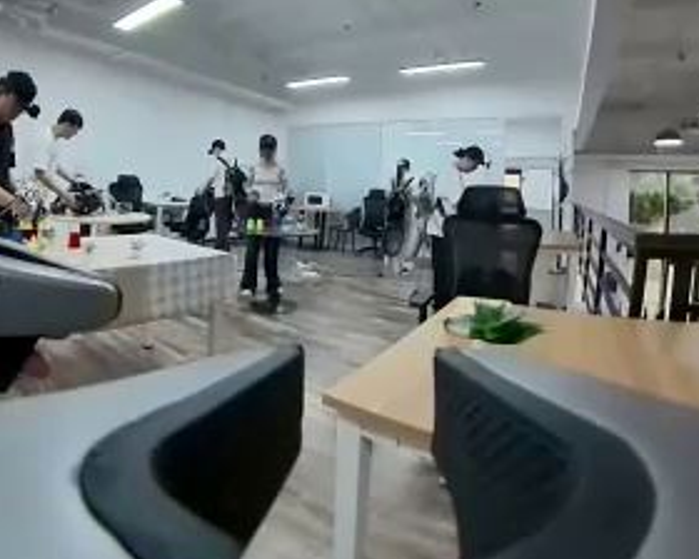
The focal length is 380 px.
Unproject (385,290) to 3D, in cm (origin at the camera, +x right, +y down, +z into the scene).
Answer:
(40.1, 13.0, 424.7)

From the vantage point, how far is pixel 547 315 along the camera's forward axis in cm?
108.9

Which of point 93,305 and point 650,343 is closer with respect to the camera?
point 93,305

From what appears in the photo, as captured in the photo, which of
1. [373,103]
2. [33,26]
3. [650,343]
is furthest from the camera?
[373,103]

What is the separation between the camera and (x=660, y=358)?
739 mm

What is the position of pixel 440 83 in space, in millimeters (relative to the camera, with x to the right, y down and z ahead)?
(1442, -3016, 5192)

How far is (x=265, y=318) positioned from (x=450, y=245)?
1.829 metres

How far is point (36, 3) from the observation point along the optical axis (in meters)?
2.817

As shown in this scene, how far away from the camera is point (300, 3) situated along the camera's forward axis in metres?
4.037

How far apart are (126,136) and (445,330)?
5.697 metres

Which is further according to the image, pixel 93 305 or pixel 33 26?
pixel 33 26

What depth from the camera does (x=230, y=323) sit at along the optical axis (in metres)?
3.031

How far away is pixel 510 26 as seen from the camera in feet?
13.477

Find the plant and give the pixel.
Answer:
[498,323]

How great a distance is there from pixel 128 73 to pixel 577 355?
20.490 feet

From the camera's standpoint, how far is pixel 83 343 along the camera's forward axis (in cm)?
232.5

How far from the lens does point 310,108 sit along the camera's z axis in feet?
20.008

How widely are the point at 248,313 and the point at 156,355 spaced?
103.7cm
